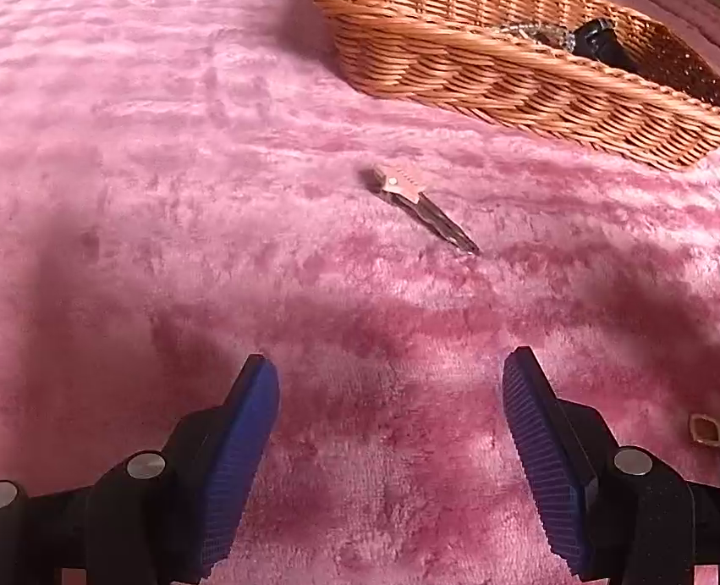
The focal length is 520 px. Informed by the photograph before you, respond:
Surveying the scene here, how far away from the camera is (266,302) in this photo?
167 millimetres

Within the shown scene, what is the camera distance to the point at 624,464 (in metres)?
0.075

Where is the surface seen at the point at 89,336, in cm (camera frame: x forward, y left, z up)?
(14.4, 8.3, -1.5)

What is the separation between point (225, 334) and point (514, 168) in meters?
0.171

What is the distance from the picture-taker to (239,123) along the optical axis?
233 millimetres

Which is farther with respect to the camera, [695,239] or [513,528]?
[695,239]

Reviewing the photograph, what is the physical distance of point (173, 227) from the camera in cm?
18.1

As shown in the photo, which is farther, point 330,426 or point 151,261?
point 151,261

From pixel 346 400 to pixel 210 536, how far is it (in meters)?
0.078

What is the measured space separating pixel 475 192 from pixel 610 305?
0.261ft

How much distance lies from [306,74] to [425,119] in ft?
0.245

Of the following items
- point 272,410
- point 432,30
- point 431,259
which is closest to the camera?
point 272,410

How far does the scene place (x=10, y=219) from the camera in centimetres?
16.7

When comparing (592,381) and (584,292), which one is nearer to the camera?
(592,381)

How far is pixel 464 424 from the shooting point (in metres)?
0.149

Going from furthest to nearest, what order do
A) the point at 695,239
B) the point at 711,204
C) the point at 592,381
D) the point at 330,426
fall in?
the point at 711,204 → the point at 695,239 → the point at 592,381 → the point at 330,426

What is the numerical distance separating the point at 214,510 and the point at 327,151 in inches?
7.17

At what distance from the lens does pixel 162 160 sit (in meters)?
0.204

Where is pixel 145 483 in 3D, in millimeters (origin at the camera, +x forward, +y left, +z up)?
(74, 34, -31)

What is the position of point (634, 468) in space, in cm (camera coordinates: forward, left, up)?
(7.4, -4.4, -3.0)

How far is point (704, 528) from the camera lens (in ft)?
0.211

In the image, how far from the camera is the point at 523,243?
213mm

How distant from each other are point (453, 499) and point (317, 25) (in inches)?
12.53
